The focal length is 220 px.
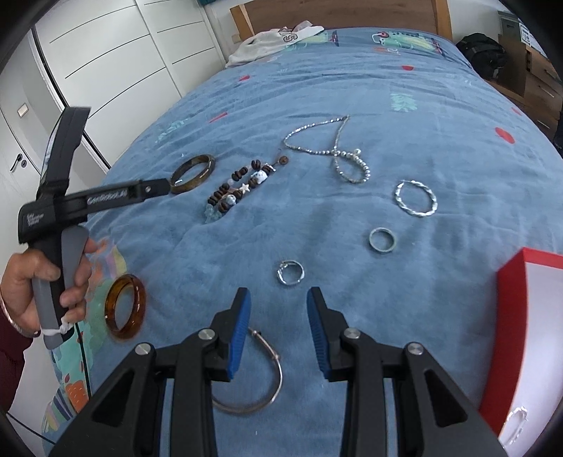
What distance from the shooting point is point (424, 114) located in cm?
23.5

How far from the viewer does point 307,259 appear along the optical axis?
6.19 inches

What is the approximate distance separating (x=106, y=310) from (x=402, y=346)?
29.2 cm

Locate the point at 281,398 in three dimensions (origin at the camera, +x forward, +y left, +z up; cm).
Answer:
(10.9, -0.2, -10.3)

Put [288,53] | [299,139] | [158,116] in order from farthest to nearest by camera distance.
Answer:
[158,116], [288,53], [299,139]

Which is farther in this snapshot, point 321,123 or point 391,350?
point 321,123

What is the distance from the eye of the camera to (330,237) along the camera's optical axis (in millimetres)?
161

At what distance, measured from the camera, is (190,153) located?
317 millimetres

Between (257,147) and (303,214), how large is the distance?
13.5cm

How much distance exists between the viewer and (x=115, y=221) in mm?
287

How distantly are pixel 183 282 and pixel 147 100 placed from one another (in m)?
1.314

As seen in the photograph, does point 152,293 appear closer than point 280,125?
Yes

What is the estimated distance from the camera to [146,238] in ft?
0.756

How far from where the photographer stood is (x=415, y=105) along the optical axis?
253mm

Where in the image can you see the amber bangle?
(126, 307)

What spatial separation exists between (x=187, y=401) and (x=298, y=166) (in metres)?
0.217

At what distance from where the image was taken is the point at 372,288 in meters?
0.130

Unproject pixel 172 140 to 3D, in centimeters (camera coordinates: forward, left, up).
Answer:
(39.5, 22.9, 21.0)
